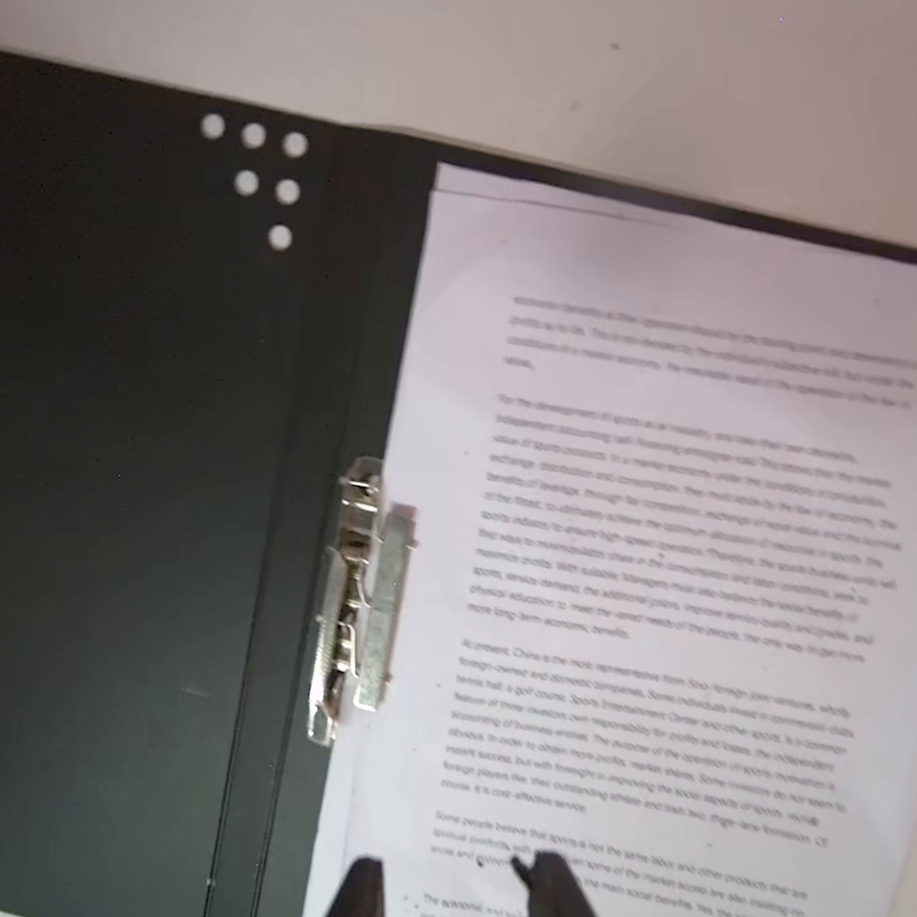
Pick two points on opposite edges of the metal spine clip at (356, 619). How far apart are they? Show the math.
Actual span: about 9.3 cm
Endpoints: (336, 735), (381, 479)
Apparent span = sqrt((381 - 336)^2 + (735 - 479)^2) = 260 px
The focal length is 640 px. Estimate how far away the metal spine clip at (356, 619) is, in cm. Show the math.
Depth = focal length * actual span / apparent span = 640 * 9.3 / 260 = 22.9 cm
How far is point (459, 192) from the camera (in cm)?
22.4
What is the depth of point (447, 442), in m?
0.23
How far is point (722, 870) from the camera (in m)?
0.24
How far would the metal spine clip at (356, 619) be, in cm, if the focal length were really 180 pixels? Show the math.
Depth = focal length * actual span / apparent span = 180 * 9.3 / 260 = 6.4 cm
